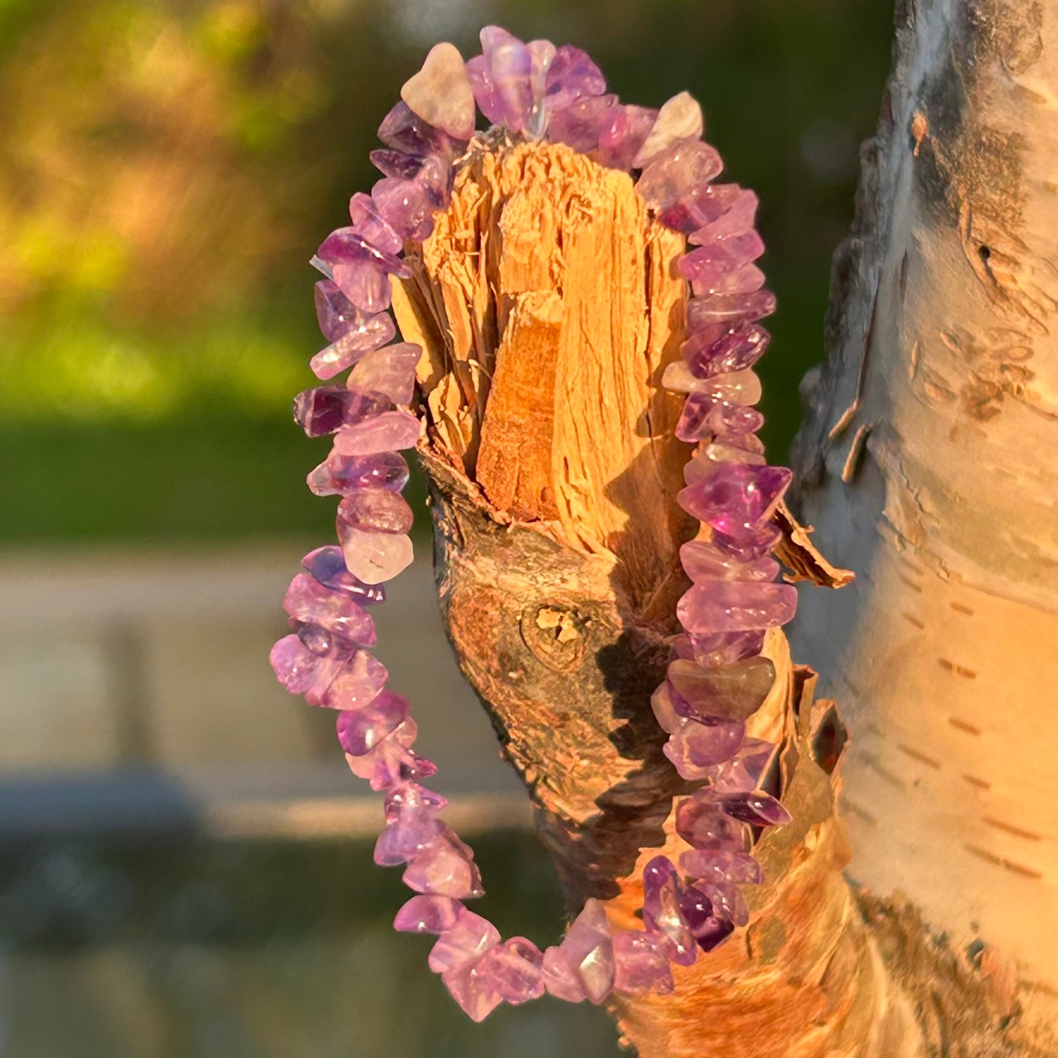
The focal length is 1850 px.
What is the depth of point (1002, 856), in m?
0.168
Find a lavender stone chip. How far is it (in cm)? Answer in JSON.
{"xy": [735, 606], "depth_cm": 14.7}
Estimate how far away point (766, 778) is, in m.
0.158
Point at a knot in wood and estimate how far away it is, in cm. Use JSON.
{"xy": [554, 635], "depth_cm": 14.9}
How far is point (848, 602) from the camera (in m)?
0.175
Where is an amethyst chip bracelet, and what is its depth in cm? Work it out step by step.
Location: (708, 493)
Opposite edges: (508, 34), (582, 996)
Span in the image = sqrt((582 - 508)**2 + (996 - 34)**2) = 965 px
Actual span ~ 7.8 cm
Depth = focal length * actual span / span in the image = 1850 * 7.8 / 965 = 15.0 cm
